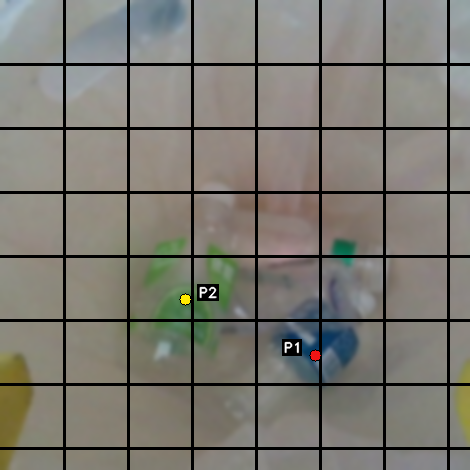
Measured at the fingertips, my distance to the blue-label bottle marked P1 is 25.8 centimeters.
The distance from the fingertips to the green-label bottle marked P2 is 20.6 centimeters.
